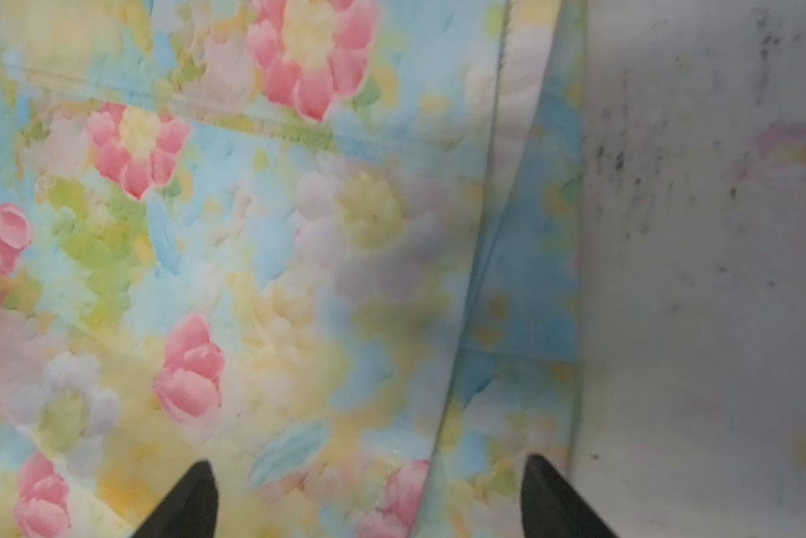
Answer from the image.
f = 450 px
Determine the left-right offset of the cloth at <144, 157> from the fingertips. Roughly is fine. 3 inches left.
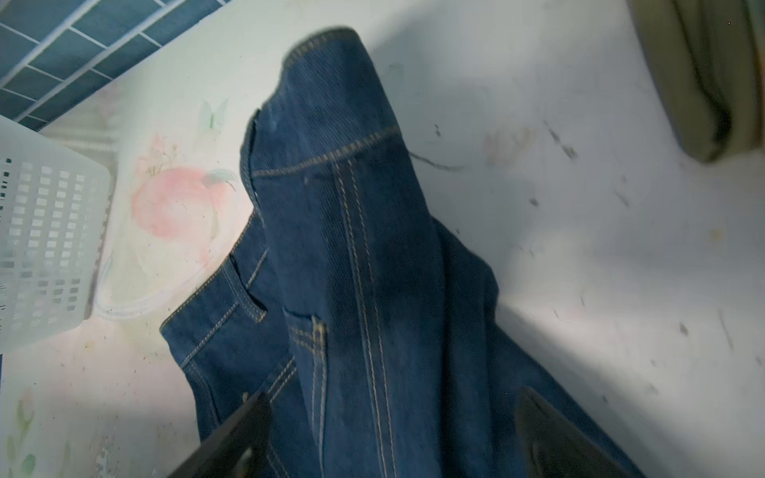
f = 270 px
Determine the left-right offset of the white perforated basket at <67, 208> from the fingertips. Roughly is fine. 14 inches left.
